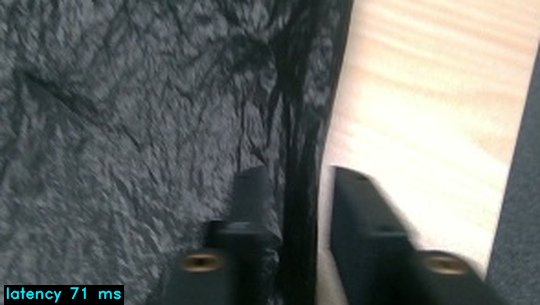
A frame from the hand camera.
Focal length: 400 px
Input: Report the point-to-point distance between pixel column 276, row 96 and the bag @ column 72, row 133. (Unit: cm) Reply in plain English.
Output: A string stretched from pixel column 276, row 96 to the bag @ column 72, row 133 would measure 7.4 centimetres.
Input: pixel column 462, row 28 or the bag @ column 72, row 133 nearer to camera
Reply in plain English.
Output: In the comparison between pixel column 462, row 28 and the bag @ column 72, row 133, the closer to the camera is the bag @ column 72, row 133.
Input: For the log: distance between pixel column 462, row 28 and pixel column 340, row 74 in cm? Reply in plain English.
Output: distance from pixel column 462, row 28 to pixel column 340, row 74 is roughly 6.1 centimetres
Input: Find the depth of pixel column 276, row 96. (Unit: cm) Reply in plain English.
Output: Pixel column 276, row 96 has a depth from the camera of 14.4 centimetres.
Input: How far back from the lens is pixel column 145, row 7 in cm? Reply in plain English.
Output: The range from the camera to pixel column 145, row 7 is 16.9 centimetres.
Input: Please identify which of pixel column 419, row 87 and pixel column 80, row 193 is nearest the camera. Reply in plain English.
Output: Looking at pixel column 419, row 87 and pixel column 80, row 193, what sits nearer the lens is pixel column 80, row 193.
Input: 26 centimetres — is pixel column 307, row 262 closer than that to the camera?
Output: yes
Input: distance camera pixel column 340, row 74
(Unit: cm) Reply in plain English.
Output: The camera sees pixel column 340, row 74 at a depth of 14.3 centimetres.
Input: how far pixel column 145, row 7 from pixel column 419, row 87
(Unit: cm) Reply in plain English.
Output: The distance separating pixel column 145, row 7 and pixel column 419, row 87 is roughly 11.5 centimetres.
